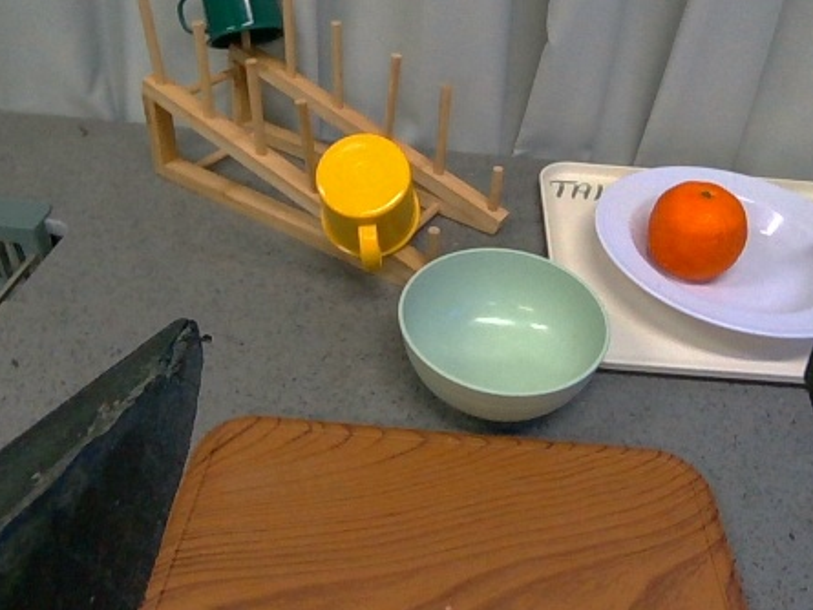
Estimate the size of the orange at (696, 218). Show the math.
Real span ≈ 8.0 cm
Edges: (696, 181), (696, 282)
Apparent span = 282 - 181 = 101 px
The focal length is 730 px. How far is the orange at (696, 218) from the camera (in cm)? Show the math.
Depth = focal length × real span / apparent span = 730 × 8.0 / 101 = 57.8 cm
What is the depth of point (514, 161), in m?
0.766
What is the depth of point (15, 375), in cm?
48.4
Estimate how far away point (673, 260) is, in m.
0.576
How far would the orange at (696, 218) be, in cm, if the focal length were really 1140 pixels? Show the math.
Depth = focal length × real span / apparent span = 1140 × 8.0 / 101 = 90.3 cm
